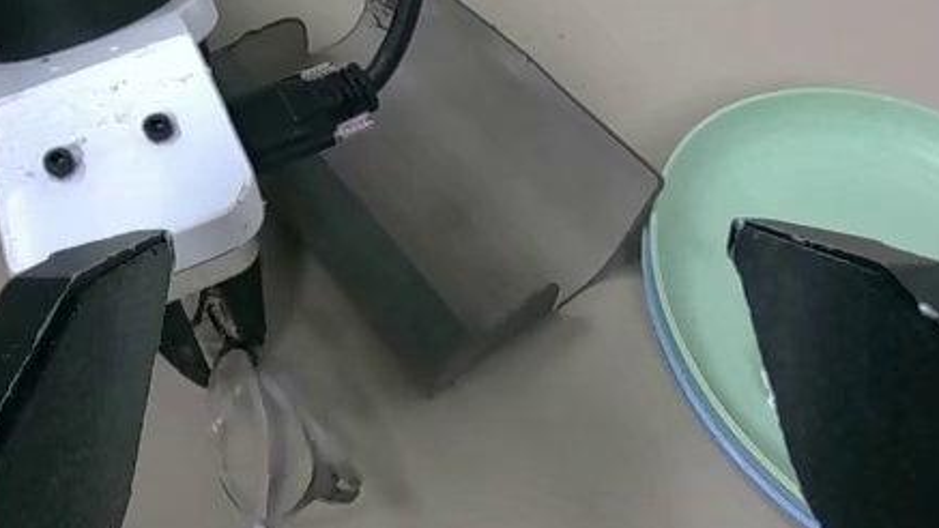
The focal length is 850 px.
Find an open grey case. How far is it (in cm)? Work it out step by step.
Position in the image: (471, 187)
Edge pixels: (358, 301), (555, 83)
Apparent size = sqrt((555 - 358)**2 + (301 - 83)**2) = 294 px
Actual size ~ 10.4 cm
Depth = focal length * actual size / apparent size = 850 * 10.4 / 294 = 30.1 cm
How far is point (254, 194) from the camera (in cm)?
17.3
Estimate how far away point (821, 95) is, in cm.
32.6
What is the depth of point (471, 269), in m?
0.276
